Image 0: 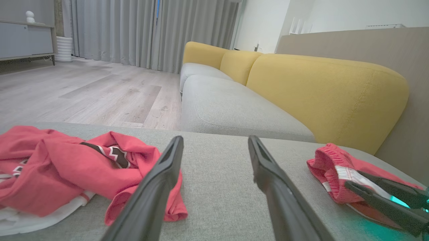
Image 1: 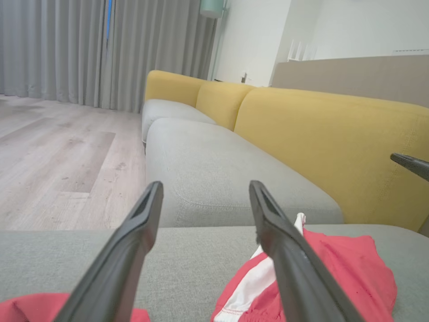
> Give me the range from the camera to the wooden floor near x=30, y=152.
The depth is 1.286 m.
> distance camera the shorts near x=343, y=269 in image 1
Maybe 0.282 m.
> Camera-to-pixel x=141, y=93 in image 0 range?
Somewhere near 1.747 m.
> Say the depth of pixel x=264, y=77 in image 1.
Maybe 1.887 m.
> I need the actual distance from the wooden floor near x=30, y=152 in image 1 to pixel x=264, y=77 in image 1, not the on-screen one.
That's roughly 1.796 m.
